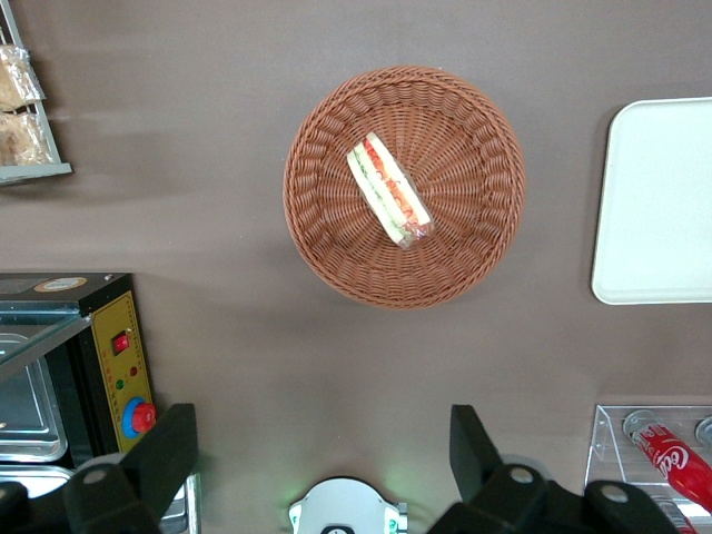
Would making a life-size cutout of the sandwich at 388,189 as large as the basket at 324,238 really is require scaling it up?
Answer:
yes
For a close-range photo scan at the same distance, which of the sandwich at 388,189 or the basket at 324,238 would take fewer shots to cover completely?
Answer:
the sandwich
